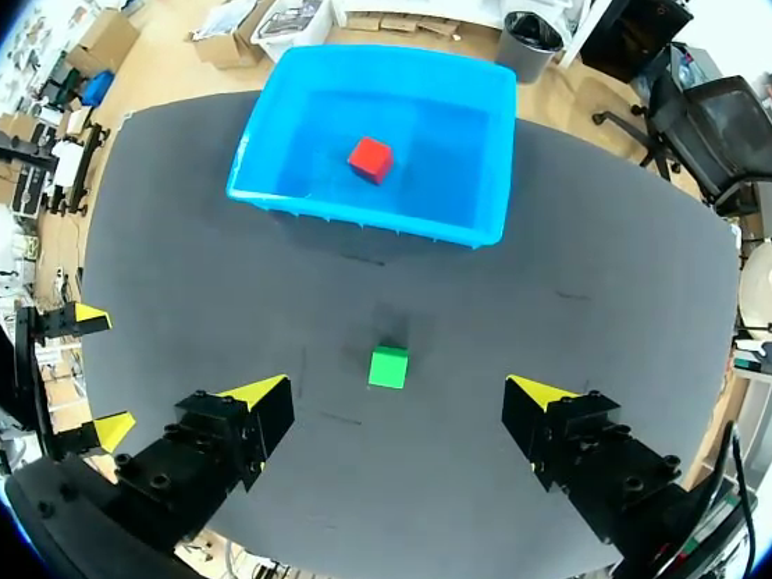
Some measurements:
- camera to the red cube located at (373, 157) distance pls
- 23.9 cm
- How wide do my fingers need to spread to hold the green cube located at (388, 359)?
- 2.9 cm
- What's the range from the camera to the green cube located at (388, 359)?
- 23.7 cm
